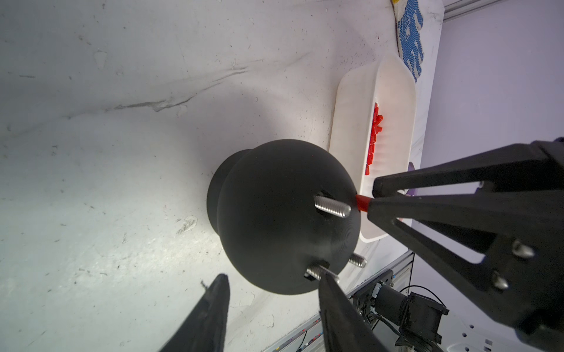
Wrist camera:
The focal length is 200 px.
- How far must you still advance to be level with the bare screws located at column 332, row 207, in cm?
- 3.1 centimetres
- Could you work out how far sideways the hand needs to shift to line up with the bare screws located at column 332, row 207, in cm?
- Right 3.2 centimetres
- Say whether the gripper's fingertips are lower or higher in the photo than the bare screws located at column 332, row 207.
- Lower
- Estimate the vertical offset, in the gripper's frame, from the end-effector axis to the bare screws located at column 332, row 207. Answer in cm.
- Up 2.0 centimetres
